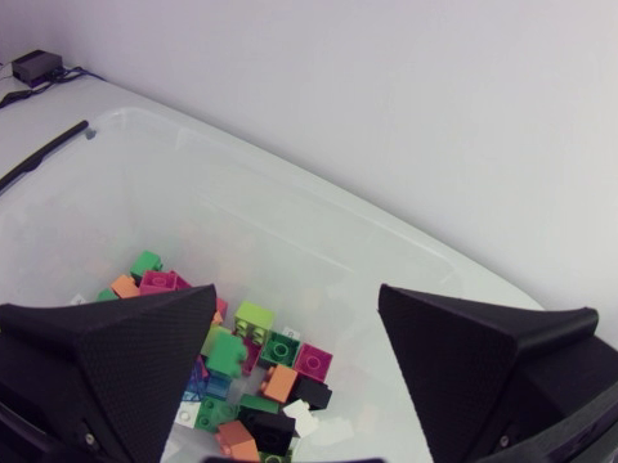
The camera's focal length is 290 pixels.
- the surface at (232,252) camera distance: 0.224m
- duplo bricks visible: true
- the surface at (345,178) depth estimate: 0.480m
